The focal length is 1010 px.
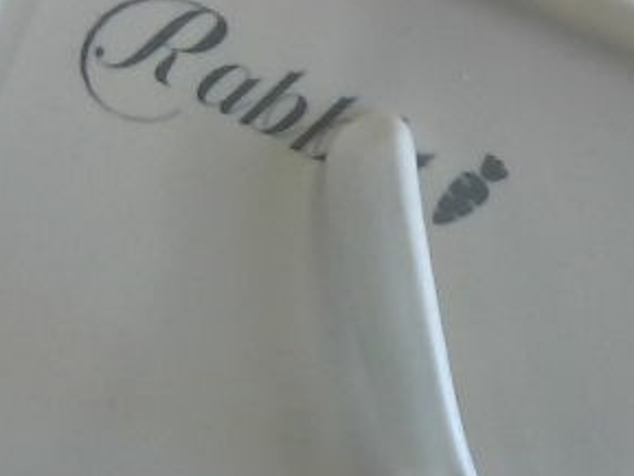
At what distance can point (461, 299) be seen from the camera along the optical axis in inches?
7.59

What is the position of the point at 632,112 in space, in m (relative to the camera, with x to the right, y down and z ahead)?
(0.058, -0.023, 0.180)

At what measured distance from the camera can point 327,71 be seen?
0.635 feet

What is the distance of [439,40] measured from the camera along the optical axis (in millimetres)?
187

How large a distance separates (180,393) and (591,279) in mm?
84

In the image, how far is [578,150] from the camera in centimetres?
18.3

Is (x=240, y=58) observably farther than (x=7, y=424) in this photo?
No

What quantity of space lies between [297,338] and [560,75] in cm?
7.2

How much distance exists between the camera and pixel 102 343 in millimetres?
213

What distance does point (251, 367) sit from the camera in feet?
0.67

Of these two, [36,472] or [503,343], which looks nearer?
[503,343]

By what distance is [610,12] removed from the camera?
6.83 inches

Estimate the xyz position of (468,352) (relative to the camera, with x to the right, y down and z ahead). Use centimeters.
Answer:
(2.9, 2.2, 19.4)

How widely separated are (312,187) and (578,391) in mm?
63

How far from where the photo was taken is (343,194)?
7.71 inches

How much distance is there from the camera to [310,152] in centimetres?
19.7

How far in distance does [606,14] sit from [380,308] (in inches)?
2.74

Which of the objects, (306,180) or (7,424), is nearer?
(306,180)

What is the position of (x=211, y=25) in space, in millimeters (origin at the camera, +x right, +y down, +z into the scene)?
(-21, -42, 198)
